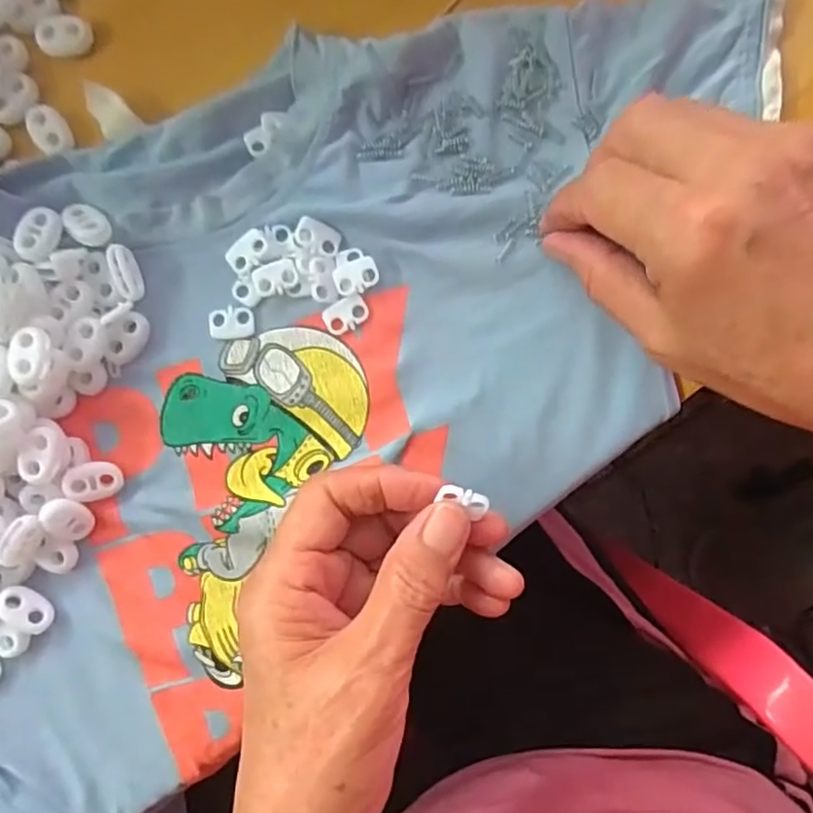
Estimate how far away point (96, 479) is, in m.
0.261
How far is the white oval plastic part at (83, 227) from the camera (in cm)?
26.0
